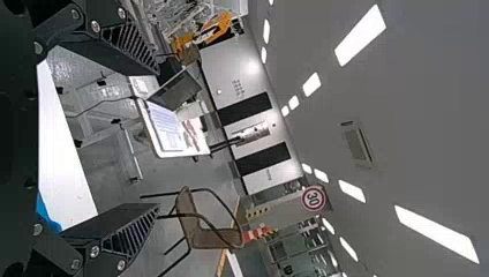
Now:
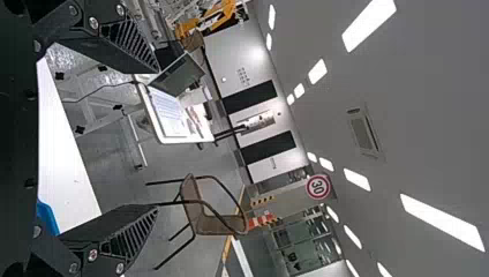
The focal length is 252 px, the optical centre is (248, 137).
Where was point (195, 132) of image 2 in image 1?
[191, 145]
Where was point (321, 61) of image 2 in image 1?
[315, 75]
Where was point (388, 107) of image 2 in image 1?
[380, 120]
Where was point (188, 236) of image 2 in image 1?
[184, 249]
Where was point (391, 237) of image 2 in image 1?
[387, 248]
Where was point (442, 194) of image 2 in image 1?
[435, 205]
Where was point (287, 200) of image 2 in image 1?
[283, 212]
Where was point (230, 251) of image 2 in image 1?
[225, 265]
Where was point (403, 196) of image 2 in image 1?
[397, 208]
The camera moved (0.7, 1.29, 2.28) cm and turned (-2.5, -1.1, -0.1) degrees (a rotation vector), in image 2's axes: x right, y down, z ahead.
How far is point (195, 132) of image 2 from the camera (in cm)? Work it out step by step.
Same point in image 1: (191, 145)
Lens distortion: small
Corrected for the turn = (191, 145) rotated by (2.5, 1.1, 0.1) degrees = (196, 134)
Disparity in y = 134 - 132 = 2 px, too small to triangulate
Depth by eye ~ 163.3 cm
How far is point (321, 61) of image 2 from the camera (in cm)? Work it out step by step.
Same point in image 1: (315, 75)
Lens distortion: small
Corrected for the turn = (315, 75) rotated by (2.5, 1.1, 0.1) degrees = (321, 63)
Disparity in y = 63 - 61 = 2 px, too small to triangulate
Depth by eye ~ 494.4 cm
